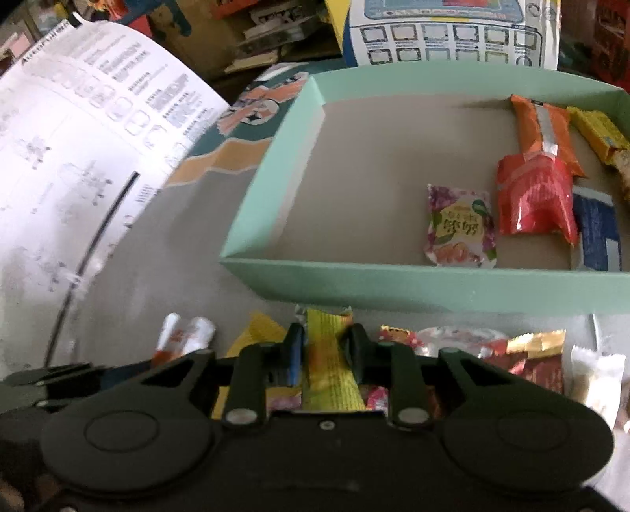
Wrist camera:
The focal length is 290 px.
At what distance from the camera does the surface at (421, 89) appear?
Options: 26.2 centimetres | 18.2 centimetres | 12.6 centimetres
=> 26.2 centimetres
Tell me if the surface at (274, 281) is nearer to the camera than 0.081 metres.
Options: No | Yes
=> No
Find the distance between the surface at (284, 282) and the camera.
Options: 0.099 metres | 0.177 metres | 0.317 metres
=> 0.177 metres
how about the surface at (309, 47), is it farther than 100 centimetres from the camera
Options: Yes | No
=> No
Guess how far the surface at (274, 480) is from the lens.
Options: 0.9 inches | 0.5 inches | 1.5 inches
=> 1.5 inches
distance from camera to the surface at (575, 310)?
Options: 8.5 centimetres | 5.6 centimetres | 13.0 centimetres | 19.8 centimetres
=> 13.0 centimetres
